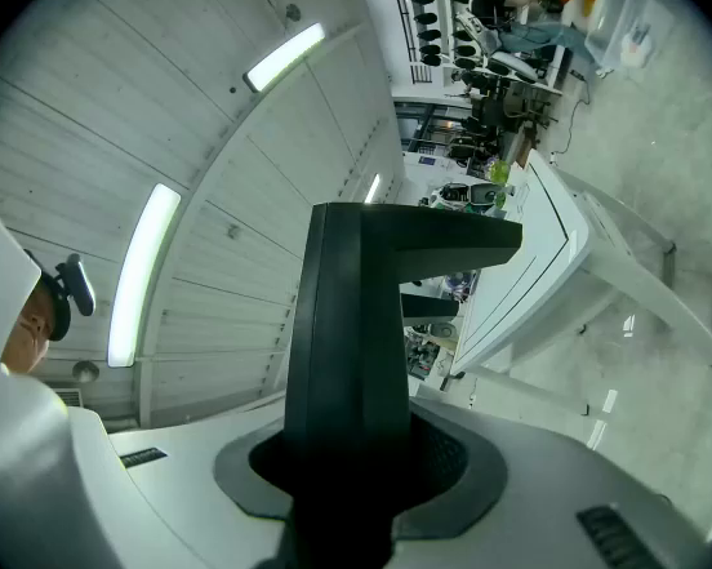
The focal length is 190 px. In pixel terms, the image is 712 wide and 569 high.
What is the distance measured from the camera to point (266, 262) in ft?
7.566

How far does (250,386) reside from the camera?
2.559 m

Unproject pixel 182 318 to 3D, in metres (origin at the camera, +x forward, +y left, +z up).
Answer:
(1.501, 1.657, -0.287)

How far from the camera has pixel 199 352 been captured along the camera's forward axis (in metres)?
1.722

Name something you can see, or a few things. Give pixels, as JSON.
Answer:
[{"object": "table", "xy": [561, 256]}]

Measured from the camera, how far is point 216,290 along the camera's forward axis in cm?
178.3

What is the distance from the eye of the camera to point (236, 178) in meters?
1.612

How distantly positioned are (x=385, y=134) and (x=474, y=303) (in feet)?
13.593

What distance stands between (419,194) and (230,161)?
444.0 cm

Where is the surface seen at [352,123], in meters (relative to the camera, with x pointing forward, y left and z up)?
(2.745, 0.075, 2.655)

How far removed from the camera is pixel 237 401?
7.745 feet

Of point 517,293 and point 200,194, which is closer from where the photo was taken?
point 517,293

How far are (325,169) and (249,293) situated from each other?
6.631 feet

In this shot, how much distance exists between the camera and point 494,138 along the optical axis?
3.995m

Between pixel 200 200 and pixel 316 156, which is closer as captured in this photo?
pixel 200 200

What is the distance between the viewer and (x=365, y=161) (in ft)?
10.826

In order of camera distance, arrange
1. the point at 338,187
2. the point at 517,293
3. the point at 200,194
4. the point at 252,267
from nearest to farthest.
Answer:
1. the point at 517,293
2. the point at 200,194
3. the point at 252,267
4. the point at 338,187

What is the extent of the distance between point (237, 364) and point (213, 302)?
1001 mm
